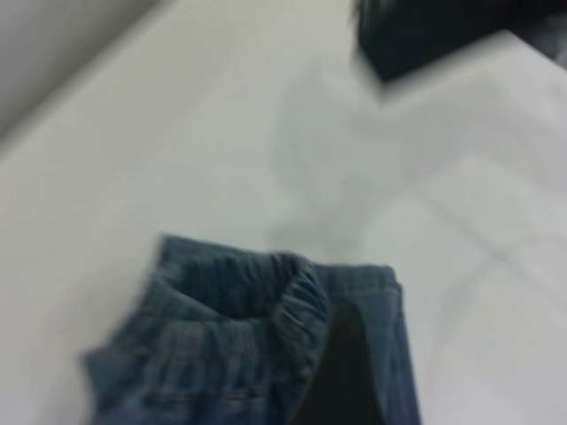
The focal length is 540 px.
**Question:** Looking at this photo, what's the depth of pixel (333, 359)?
**Answer:** Approximately 10.0 cm.

**Question:** From the camera, how far is pixel (353, 384)?
**Answer:** Approximately 9.2 cm.

**Question:** How far back from the lens is pixel (353, 367)?
**Answer:** Approximately 9.8 cm.

**Question:** Quick one: depth of pixel (344, 363)?
**Answer:** Approximately 9.9 cm.

**Question:** How long would a straight line from pixel (353, 384) to pixel (344, 363) be?
**Answer:** Approximately 0.7 cm.

